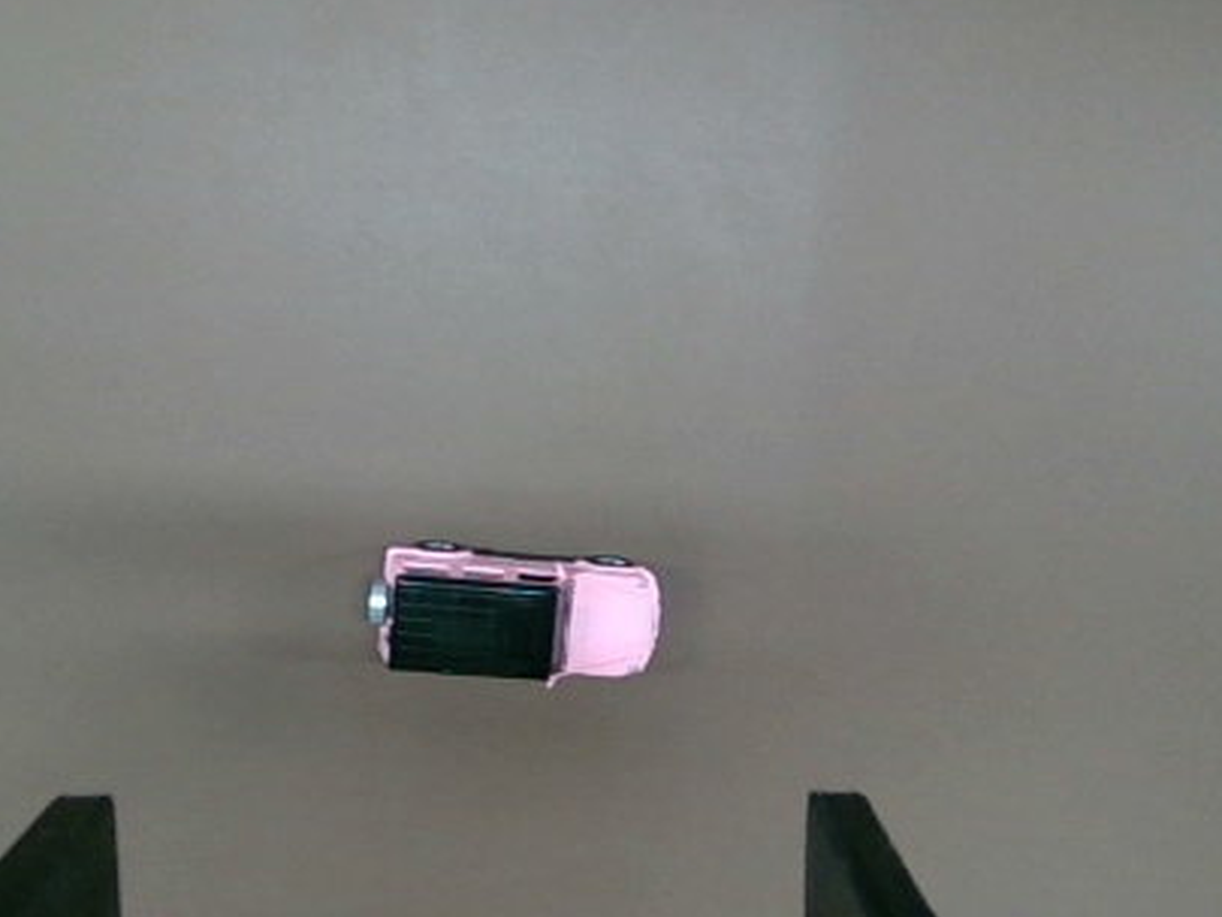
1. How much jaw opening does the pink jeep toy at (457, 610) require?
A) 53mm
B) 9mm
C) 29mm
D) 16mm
A
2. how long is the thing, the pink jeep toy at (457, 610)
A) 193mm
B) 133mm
B
